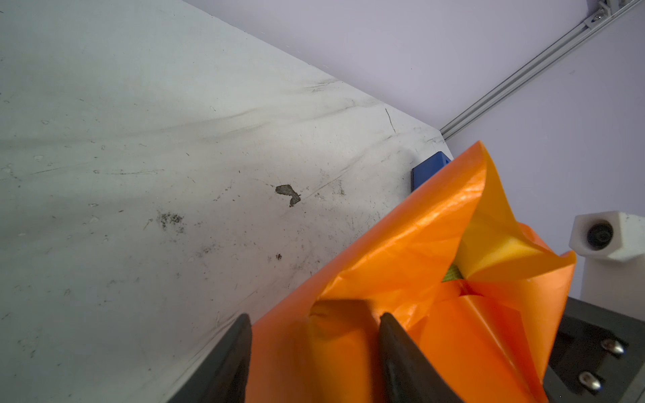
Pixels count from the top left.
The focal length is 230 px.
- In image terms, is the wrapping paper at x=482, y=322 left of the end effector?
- No
